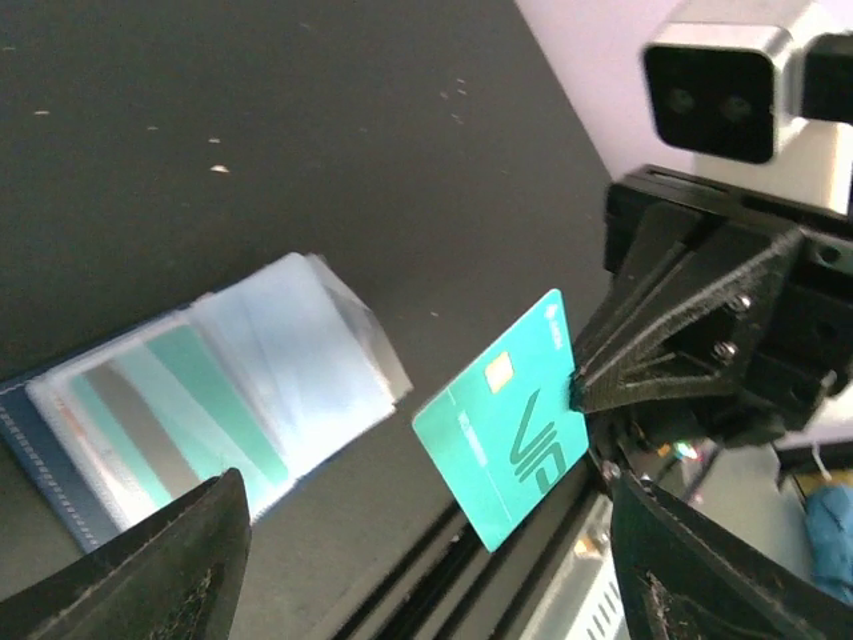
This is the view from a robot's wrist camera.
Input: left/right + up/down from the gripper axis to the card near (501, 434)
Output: 2.0cm to the right, 2.2cm down.
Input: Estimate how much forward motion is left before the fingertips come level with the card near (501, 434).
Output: 5.1cm.
